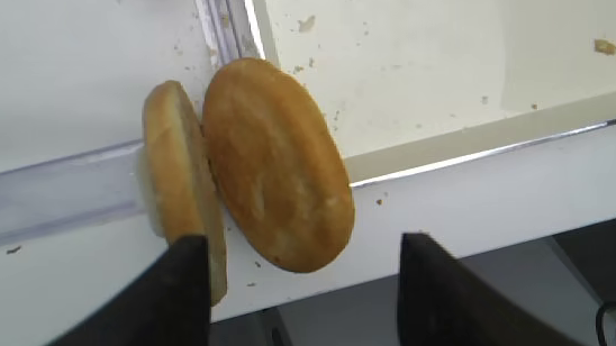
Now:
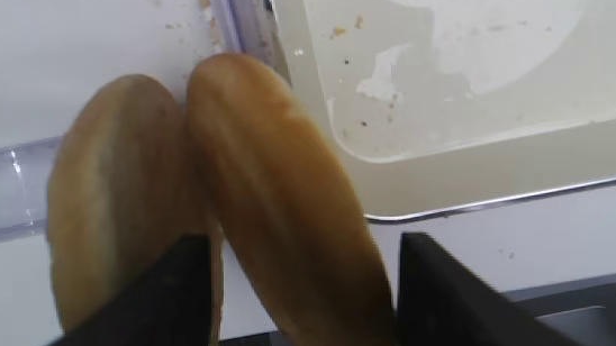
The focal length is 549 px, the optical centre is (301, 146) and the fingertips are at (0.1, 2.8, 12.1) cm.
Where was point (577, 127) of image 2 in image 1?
[457, 131]
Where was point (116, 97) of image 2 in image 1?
[171, 87]
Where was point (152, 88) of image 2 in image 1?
[185, 92]
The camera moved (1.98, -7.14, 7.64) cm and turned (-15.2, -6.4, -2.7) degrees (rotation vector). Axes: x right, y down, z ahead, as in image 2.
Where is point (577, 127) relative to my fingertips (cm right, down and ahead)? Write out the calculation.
In image 1: (457, 131)
Lens distortion: small
With the camera's turn undone = (457, 131) rotated by (15.2, 6.4, 2.7) degrees = (539, -13)
Shift in y = -13 − 127 = -140 px
Pixels from centre = -13 − 146 = -159 px
Depth = (focal length × move down − pixels from centre × move ahead) / shift = (549 × (-7.14) − (-159) × 7.64) / (-140) = (-3919.86 − (-1214.76)) / (-140) = -2705.1 / (-140) = 19.3 cm
Right of the camera ≈ 9.6 cm
Down from the camera ≈ -0.7 cm
From the fingertips = (right, down, depth) − fingertips = (9.6, -0.7, 19.3) − (0.1, 2.8, 12.1) = (9.5, -3.5, 7.2) cm
Between the fingers? no
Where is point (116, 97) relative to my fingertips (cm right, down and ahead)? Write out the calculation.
In image 1: (171, 87)
Lens distortion: small
With the camera's turn undone = (171, 87) rotated by (15.2, 6.4, 2.7) degrees = (235, -71)
Shift in y = -71 − 97 = -168 px
Pixels from centre = -71 − 146 = -217 px
Depth = (focal length × move down − pixels from centre × move ahead) / shift = (549 × (-7.14) − (-217) × 7.64) / (-168) = (-3919.86 − (-1657.88)) / (-168) = -2261.98 / (-168) = 13.5 cm
Right of the camera = (x − centre x) × depth / focal length = (116 − 301) × 13.5 / 549 = -4.5 cm
Down from the camera = (y − centre y) × depth / focal length = (97 − 146) × 13.5 / 549 = -1.2 cm
From the fingertips = (right, down, depth) − fingertips = (-4.5, -1.2, 13.5) − (0.1, 2.8, 12.1) = (-4.6, -4.0, 1.4) cm
Between the fingers? no
